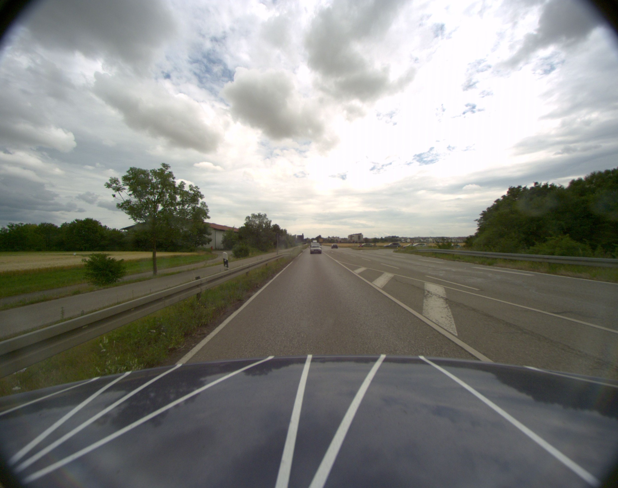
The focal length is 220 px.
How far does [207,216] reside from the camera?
48.9 ft

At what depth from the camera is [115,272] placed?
10.6 meters

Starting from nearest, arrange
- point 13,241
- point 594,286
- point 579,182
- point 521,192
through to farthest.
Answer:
point 594,286 → point 579,182 → point 521,192 → point 13,241

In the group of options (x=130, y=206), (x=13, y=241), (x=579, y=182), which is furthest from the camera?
(x=13, y=241)

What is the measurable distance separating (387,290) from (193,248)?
48.0 m

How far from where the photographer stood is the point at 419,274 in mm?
10564

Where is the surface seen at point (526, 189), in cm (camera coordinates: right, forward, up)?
(2963, 2972, 777)

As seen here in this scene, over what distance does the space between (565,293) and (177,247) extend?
5717cm

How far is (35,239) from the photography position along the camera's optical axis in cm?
5319

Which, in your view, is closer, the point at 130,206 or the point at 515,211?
the point at 130,206

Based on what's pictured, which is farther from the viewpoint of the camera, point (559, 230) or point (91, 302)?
point (559, 230)

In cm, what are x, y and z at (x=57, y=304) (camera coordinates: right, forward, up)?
(-811, 696, -187)

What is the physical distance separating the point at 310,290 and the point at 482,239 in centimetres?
2119

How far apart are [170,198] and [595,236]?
32135 mm

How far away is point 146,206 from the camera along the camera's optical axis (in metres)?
11.5

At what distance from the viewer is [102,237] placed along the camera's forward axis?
4994cm

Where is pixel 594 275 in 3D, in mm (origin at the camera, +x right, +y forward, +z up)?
(10151, 7760, -1047)

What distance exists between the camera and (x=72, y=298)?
7803mm

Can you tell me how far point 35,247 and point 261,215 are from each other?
50537 millimetres

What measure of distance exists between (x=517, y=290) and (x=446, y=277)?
281cm

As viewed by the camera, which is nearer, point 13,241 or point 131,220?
point 131,220

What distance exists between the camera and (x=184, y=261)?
94.8 feet

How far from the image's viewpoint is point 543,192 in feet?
89.9
